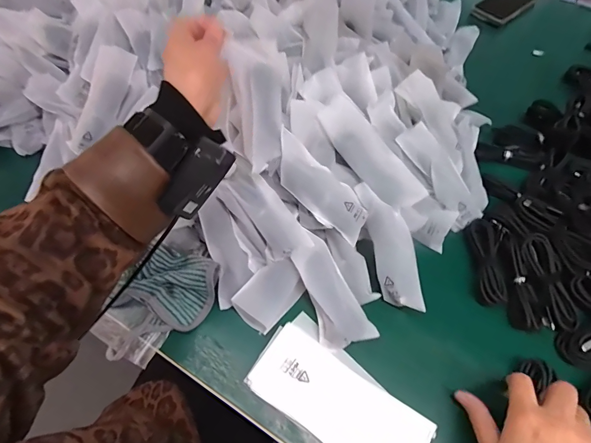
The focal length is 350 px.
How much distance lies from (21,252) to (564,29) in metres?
0.944

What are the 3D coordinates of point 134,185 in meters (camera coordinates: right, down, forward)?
(-0.125, -0.028, 0.273)

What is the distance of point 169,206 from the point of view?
294 mm

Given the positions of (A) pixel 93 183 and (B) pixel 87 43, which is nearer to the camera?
(A) pixel 93 183

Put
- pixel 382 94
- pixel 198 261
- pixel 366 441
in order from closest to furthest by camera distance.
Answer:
pixel 366 441, pixel 198 261, pixel 382 94

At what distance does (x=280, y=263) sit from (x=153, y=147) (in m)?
0.195

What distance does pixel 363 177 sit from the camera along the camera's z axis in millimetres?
422

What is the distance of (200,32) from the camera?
34.4cm

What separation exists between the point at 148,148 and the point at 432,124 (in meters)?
0.335

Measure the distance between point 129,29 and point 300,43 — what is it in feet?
0.760

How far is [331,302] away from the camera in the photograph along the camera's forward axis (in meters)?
0.391

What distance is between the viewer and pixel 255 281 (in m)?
0.398

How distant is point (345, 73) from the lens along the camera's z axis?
0.456m

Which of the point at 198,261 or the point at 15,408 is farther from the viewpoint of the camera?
the point at 198,261

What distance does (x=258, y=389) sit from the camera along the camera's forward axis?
0.357m

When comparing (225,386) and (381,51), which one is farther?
(381,51)

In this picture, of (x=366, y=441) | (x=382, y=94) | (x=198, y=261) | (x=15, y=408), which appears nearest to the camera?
(x=15, y=408)

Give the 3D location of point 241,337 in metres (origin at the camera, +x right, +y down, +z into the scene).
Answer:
(-0.060, 0.128, 0.388)

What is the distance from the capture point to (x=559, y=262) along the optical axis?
41.6 centimetres

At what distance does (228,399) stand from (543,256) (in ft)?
1.285

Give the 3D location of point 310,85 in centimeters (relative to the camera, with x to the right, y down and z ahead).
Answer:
(1.8, -17.1, 44.2)

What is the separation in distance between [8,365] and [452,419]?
0.381m

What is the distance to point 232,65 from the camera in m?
0.385
